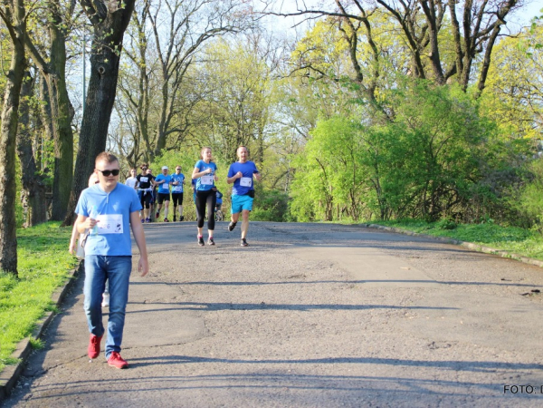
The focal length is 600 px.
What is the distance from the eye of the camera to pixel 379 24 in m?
37.7

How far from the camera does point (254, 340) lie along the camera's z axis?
603 centimetres

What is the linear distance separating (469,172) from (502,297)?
11.4m

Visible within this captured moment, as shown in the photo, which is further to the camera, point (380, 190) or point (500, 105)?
point (500, 105)

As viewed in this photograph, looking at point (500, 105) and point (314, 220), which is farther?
point (500, 105)

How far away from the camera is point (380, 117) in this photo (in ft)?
71.8

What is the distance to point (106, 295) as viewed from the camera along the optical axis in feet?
24.9

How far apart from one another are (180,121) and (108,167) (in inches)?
1598

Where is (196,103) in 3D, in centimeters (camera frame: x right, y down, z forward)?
(-514, -689, 4114)

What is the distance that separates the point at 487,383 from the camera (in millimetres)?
4690

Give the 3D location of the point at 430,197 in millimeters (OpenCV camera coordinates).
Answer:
(5183, -222, 19520)

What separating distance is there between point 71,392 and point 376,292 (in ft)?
15.2

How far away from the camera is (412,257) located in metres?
11.3

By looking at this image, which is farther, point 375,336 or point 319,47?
point 319,47

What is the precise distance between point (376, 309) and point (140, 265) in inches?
122

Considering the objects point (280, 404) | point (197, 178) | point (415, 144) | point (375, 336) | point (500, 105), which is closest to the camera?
point (280, 404)

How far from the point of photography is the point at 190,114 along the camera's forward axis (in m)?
42.0

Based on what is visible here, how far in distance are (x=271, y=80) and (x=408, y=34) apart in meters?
19.3

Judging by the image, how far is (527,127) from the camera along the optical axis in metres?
34.6

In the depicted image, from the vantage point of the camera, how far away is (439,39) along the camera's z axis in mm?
36352

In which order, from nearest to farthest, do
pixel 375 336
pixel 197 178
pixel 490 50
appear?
1. pixel 375 336
2. pixel 197 178
3. pixel 490 50

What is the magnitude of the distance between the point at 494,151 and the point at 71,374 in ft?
52.6

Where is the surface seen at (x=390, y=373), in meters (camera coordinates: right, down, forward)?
(0.99, 1.40, 4.98)
